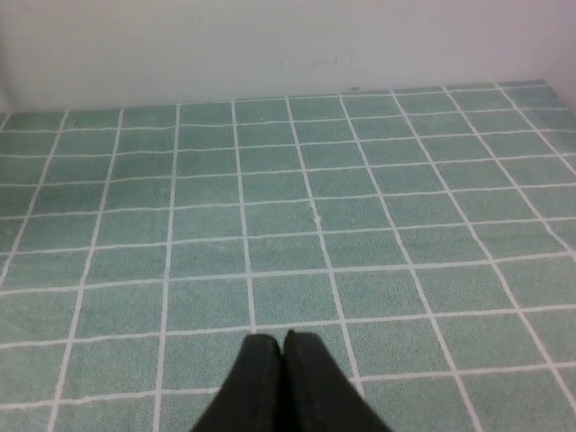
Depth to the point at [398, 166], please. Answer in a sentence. In camera coordinates, the point at [398, 166] has a depth of 47.8 cm.
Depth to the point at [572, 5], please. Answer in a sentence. In camera coordinates, the point at [572, 5] has a depth of 55.9 cm.
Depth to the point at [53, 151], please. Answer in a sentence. In camera coordinates, the point at [53, 151] has a depth of 50.5 cm.
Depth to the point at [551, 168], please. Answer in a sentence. In camera coordinates, the point at [551, 168] has a depth of 47.3 cm.
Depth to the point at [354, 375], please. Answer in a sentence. In camera coordinates, the point at [354, 375] has a depth of 31.9 cm.
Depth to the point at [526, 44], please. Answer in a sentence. In camera coordinates, the point at [526, 44] has a depth of 57.5 cm.
